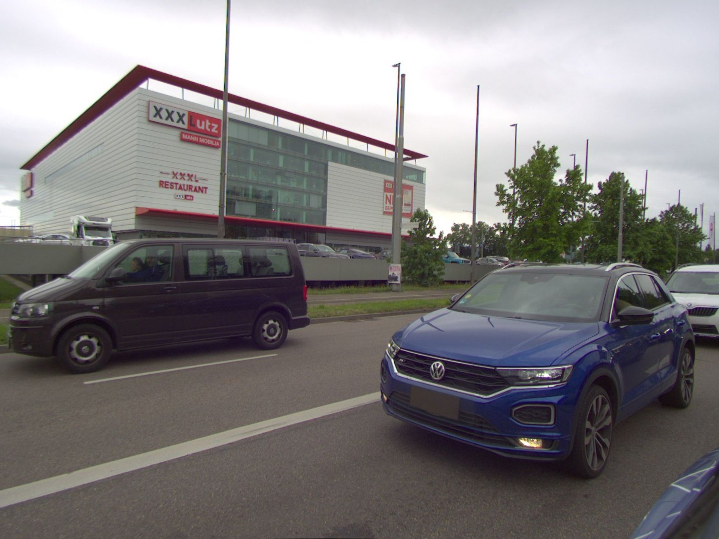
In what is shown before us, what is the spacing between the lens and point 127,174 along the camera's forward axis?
68750 mm

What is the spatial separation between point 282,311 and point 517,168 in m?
31.1

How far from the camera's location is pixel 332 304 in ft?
45.9

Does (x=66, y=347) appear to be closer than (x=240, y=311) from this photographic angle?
Yes

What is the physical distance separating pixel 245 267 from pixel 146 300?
1754mm

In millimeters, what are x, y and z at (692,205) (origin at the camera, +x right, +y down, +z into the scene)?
(44760, -8392, 63784)

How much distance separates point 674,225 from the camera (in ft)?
207

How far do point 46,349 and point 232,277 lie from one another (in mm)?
2831

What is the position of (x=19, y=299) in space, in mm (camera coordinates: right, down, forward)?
(-4869, 419, 6060)

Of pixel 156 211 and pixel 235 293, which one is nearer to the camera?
pixel 235 293

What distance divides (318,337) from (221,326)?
8.05 ft

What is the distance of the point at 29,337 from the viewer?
5.67 meters

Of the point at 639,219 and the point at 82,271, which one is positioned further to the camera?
the point at 639,219

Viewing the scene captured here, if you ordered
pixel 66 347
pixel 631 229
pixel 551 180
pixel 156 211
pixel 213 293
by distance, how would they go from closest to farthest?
pixel 66 347
pixel 213 293
pixel 551 180
pixel 631 229
pixel 156 211

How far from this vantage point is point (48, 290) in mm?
5904

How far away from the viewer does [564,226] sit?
111 ft

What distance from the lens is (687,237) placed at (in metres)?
61.9

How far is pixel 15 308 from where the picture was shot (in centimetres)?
611

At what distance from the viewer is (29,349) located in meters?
5.69

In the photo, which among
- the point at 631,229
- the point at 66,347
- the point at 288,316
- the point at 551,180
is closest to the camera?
the point at 66,347

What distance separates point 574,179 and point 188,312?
106 ft

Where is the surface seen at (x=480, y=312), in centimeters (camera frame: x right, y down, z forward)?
(116, 40, 444)

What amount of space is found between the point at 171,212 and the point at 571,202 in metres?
53.9
